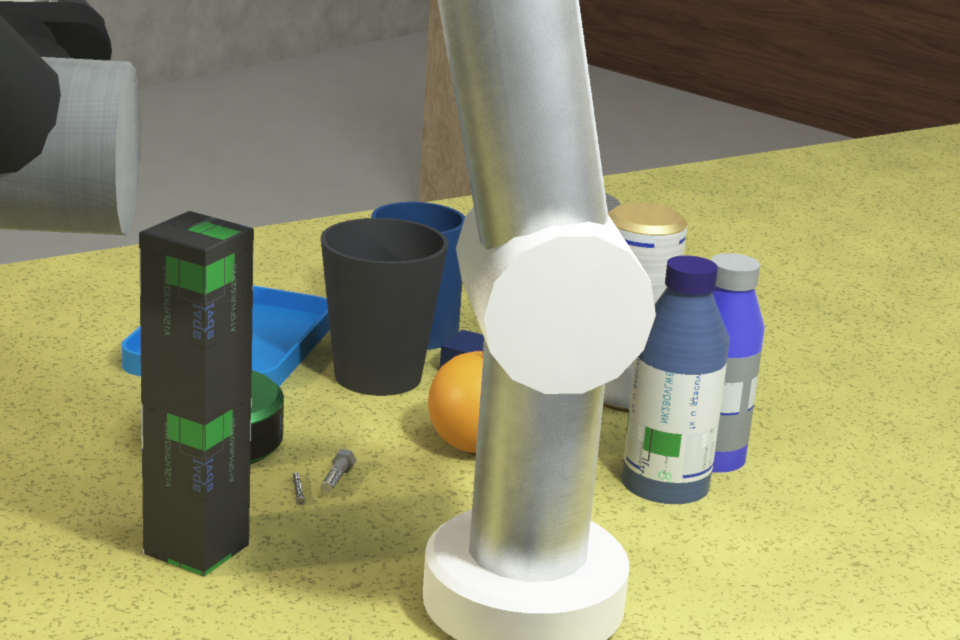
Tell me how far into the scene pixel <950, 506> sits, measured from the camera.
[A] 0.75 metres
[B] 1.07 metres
B
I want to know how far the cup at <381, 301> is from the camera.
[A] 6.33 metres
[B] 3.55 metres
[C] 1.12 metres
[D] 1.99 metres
C
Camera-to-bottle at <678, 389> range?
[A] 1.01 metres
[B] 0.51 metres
A
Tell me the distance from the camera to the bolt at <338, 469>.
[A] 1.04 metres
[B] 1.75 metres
A
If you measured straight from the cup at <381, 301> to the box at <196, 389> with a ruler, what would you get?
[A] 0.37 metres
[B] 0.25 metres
B
